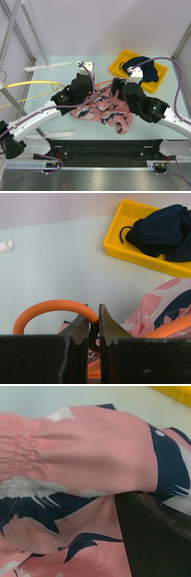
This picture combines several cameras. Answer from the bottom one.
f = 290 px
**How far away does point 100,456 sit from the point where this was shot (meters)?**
approximately 0.120 m

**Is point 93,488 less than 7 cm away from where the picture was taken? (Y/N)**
N

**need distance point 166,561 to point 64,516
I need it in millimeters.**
approximately 57 mm

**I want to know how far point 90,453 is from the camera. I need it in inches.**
approximately 4.7 in

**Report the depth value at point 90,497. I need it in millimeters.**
approximately 134 mm

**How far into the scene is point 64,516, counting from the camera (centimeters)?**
approximately 14.3 cm

